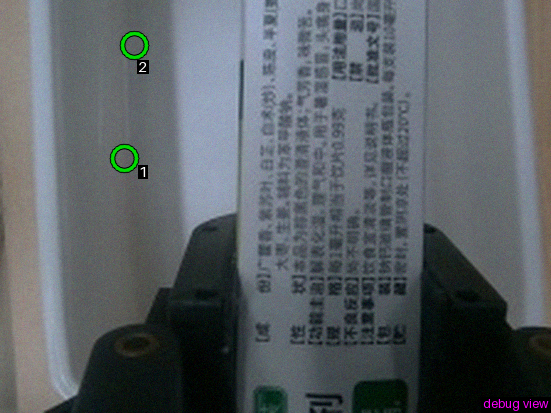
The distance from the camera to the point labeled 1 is 0.310 metres.
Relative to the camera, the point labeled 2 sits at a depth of 0.316 metres.
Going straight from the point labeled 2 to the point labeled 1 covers 0.067 metres.
